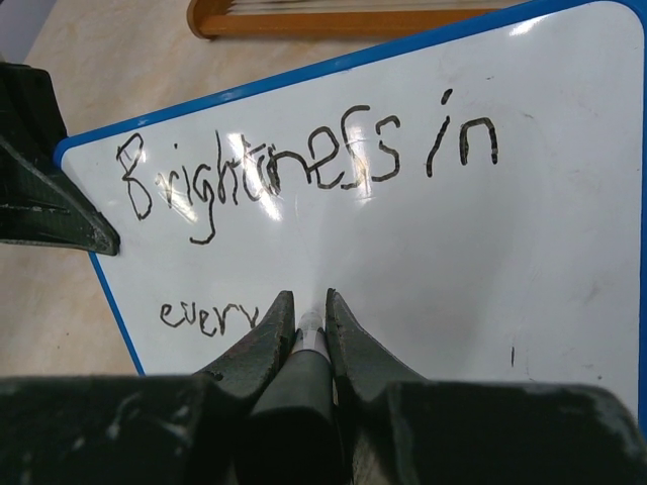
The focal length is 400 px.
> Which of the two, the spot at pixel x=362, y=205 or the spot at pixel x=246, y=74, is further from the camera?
spot at pixel x=246, y=74
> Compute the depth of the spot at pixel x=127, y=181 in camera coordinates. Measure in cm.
22.7
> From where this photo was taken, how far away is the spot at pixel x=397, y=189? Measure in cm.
17.6
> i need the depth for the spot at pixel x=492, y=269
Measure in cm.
17.5
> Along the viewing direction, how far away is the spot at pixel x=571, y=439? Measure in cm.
3.3
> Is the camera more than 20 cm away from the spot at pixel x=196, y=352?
yep
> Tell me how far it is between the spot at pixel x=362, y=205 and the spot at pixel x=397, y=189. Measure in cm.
1.8
